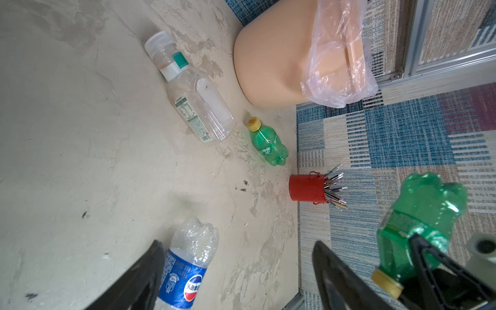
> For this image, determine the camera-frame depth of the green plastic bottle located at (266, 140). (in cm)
about 42.1 centimeters
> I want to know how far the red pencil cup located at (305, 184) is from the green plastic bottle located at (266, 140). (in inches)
about 10.6 inches
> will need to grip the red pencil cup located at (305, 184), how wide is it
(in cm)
about 11.4 centimeters
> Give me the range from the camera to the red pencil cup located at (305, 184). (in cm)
about 58.9 centimeters
